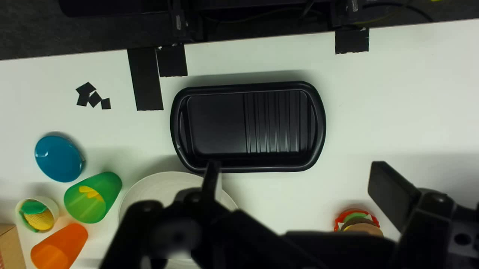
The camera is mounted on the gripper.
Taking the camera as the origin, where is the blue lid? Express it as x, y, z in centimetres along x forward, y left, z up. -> (53.2, 35.5, -3.5)
